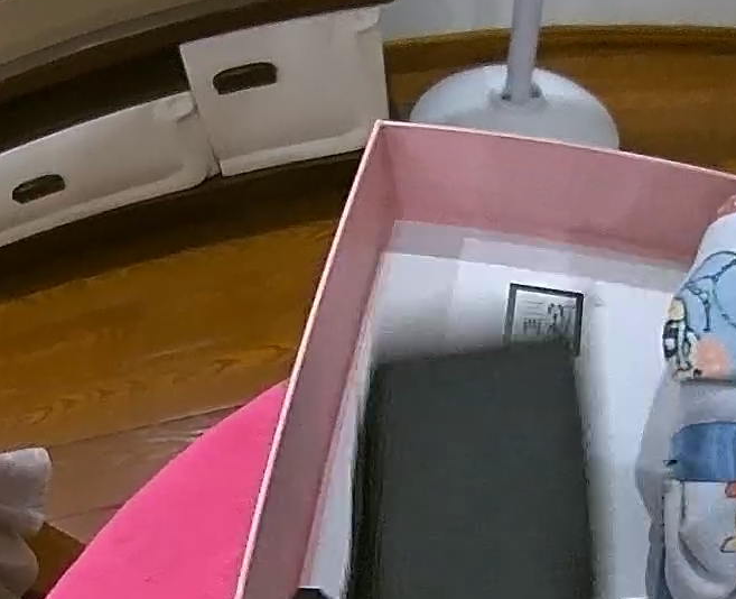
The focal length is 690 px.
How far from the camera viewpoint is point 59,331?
120.8 centimetres

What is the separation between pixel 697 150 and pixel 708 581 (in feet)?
4.155

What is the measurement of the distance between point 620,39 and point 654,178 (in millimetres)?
1362

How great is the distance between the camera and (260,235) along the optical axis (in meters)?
1.265

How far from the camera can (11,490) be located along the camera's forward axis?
1.786 ft

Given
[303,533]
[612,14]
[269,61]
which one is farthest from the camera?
[612,14]

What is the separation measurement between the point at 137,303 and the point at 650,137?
101.0 centimetres

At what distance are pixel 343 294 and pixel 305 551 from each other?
96 mm

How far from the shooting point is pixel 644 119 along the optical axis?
4.359ft

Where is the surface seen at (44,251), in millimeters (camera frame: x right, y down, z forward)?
(-637, -115, 1295)

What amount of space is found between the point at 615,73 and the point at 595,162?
1.283 m

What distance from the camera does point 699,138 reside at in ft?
4.237

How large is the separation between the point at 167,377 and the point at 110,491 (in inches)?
8.19

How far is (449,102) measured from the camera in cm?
127.8

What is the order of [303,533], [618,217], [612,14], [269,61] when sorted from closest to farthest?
[303,533]
[618,217]
[269,61]
[612,14]

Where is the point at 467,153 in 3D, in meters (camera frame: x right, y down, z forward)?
(0.040, -0.062, 0.292)

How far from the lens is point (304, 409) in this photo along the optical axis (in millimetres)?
232

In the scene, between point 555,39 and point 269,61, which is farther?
point 555,39

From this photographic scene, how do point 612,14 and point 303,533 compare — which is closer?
point 303,533

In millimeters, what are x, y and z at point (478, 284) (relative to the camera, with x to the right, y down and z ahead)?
(48, -7, 308)

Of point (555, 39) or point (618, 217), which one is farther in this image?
point (555, 39)

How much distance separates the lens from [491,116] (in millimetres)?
1258

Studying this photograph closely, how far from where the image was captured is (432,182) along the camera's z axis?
1.013 ft
